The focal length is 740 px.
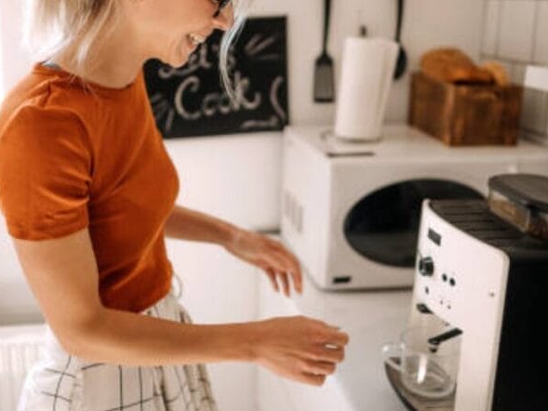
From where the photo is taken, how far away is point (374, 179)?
144 centimetres

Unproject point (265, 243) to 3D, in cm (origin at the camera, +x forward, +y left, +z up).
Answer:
(126, 1, -6)

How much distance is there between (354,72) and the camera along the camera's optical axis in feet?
5.07

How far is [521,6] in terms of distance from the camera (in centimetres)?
164

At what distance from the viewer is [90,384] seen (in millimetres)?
1012

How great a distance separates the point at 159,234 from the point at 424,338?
43cm

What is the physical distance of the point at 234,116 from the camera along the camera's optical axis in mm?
1723

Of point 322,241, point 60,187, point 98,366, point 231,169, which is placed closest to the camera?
point 60,187

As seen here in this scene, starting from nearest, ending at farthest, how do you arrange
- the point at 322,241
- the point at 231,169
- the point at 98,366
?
the point at 98,366, the point at 322,241, the point at 231,169

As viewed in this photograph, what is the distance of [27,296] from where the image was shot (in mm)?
1747

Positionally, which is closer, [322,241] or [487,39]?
[322,241]

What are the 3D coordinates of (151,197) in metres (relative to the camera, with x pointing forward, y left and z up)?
(0.99, 0.16, 0.01)

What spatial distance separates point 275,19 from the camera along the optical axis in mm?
1687

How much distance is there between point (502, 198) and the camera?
3.34 feet

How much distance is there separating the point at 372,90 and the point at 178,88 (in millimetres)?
444

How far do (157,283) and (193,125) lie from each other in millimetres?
695

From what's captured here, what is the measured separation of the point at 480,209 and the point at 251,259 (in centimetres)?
40

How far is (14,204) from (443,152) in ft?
3.09

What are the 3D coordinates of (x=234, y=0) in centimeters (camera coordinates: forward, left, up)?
(94, 5, 26)

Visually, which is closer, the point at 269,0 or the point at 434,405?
the point at 434,405

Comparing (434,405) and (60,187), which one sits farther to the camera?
(434,405)

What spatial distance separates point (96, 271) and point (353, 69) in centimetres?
85

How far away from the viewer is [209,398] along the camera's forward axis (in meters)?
1.21
